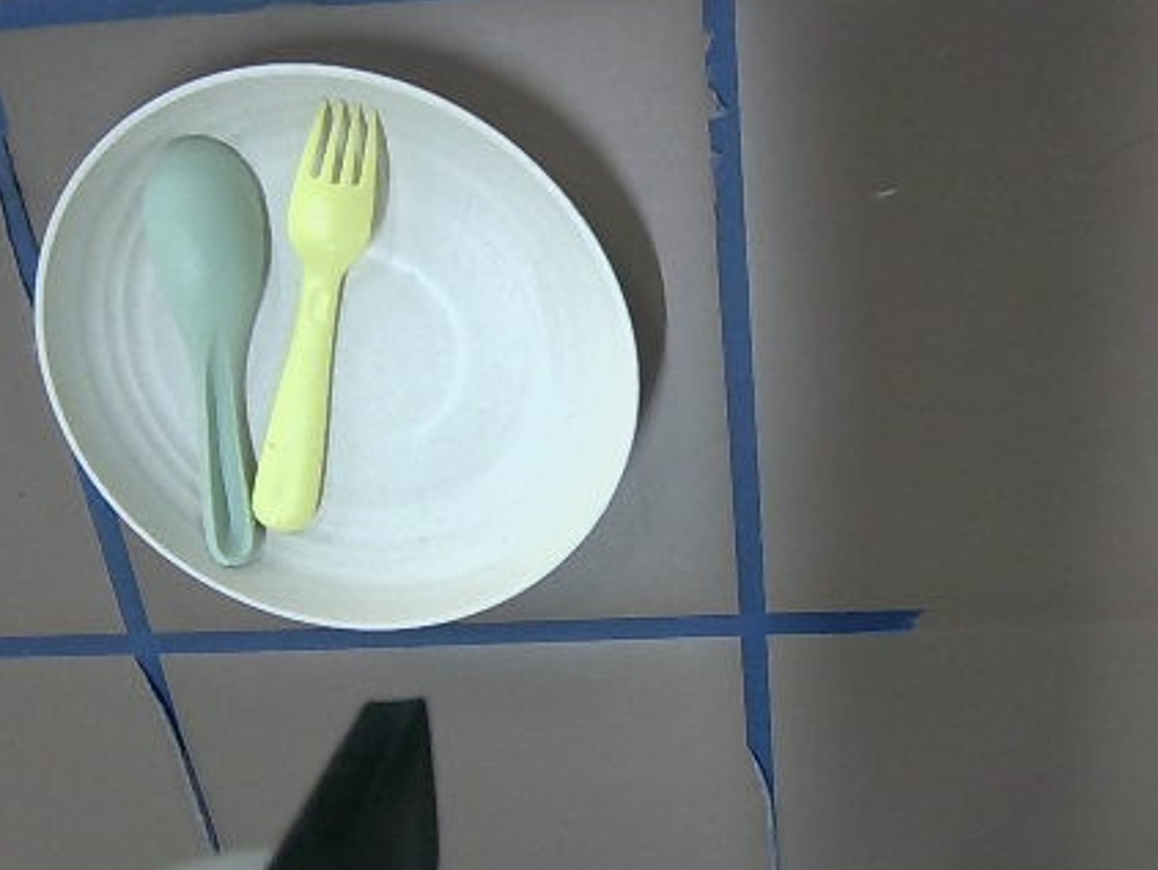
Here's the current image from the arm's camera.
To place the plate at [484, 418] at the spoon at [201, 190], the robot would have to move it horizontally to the left in the image.
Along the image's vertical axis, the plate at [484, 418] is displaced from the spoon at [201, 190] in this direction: down.
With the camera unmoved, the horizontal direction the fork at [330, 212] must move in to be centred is right.
